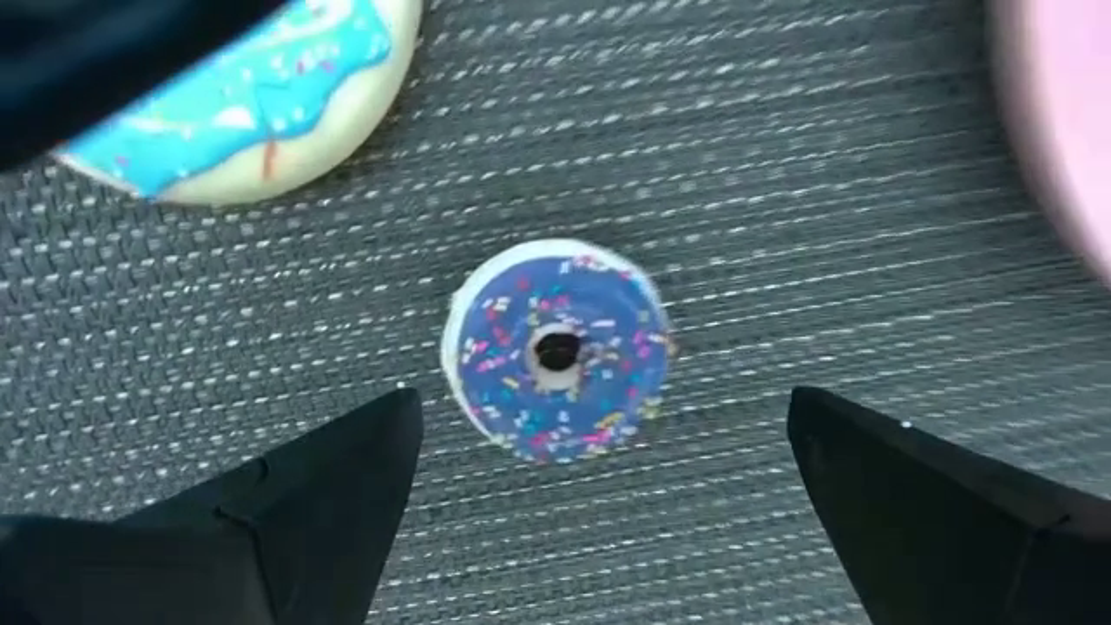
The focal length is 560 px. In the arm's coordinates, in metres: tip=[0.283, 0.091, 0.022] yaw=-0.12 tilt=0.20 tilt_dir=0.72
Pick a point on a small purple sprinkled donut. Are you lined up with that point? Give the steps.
Small purple sprinkled donut: pixel (556, 353)
Spot straight below the gripper: (599, 396)
Offset right in the image ≈ -0.009 m
Offset up in the image ≈ 0.009 m
Image right, in the arm's axes = (cos(yaw), sin(yaw)) = (cos(-0.12), sin(-0.12)) = (0.993, -0.120)
Image up, in the arm's axes = (-sin(yaw), cos(yaw)) = (0.120, 0.993)
Move = offset right × image right + offset up × image up = -0.009 × (0.993, -0.120) + 0.009 × (0.120, 0.993) = (-0.008, 0.010) m
Goal = tip + move = (0.283, 0.091) + (-0.008, 0.010) = (0.275, 0.101) m
Length of the move = √((-0.008)² + 0.010²) = 0.013 m
Lined up (within 0.02 m)? 0.013 < 0.02, so yes
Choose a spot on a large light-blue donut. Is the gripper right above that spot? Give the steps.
Large light-blue donut: pixel (245, 87)
Spot straight below the gripper: (599, 396)
Offset right in the image ≈ -0.061 m
Offset up in the image ≈ 0.059 m
Image right, in the arm's axes = (cos(yaw), sin(yaw)) = (cos(-0.12), sin(-0.12)) = (0.993, -0.120)
Image up, in the arm's axes = (-sin(yaw), cos(yaw)) = (0.120, 0.993)
Move = offset right × image right + offset up × image up = -0.061 × (0.993, -0.120) + 0.059 × (0.120, 0.993) = (-0.053, 0.066) m
Goal = tip + move = (0.283, 0.091) + (-0.053, 0.066) = (0.230, 0.157) m
Length of the move = √((-0.053)² + 0.066²) = 0.085 m
Lined up (within 0.02 m)? 0.085 ≥ 0.02, so no
